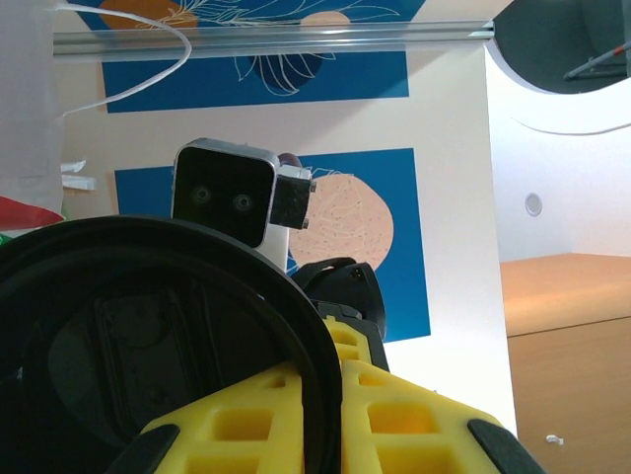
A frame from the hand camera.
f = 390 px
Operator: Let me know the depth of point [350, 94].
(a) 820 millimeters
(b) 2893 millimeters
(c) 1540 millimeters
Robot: a
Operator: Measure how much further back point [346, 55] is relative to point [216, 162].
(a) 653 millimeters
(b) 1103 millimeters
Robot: a
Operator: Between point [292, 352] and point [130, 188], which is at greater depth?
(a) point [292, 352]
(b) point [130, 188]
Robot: b
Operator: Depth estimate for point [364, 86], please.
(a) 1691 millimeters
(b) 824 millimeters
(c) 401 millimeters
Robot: b
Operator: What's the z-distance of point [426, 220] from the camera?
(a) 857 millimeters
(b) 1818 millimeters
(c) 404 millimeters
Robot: a
